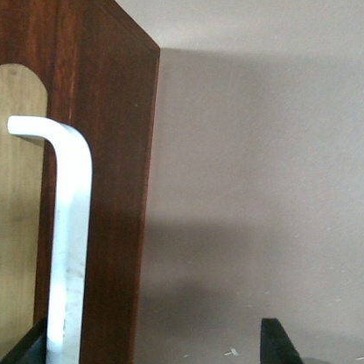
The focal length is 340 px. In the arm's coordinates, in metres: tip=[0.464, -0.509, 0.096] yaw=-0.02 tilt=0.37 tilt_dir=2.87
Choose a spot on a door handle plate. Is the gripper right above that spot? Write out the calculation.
Door handle plate: at (9, 213)
Going straight down, the gripper lands at: (217, 286)
Gap right in the image ≈ -0.049 m
Gap up in the image ≈ 0.060 m
Image right, in the arm's axes = (cos(yaw), sin(yaw)) = (cos(-0.02), sin(-0.02)) = (1.000, -0.020)
Image up, in the arm's axes = (-sin(yaw), cos(yaw)) = (0.020, 1.000)
Move = gap right × image right + gap up × image up = -0.049 × (1.000, -0.020) + 0.060 × (0.020, 1.000) = (-0.048, 0.061) m
New position = tip + move = (0.464, -0.509) + (-0.048, 0.061) = (0.416, -0.448) m
Length of the move = √((-0.048)² + 0.061²) = 0.078 m
Lined up (within 0.02 m)? 0.078 ≥ 0.02, so no
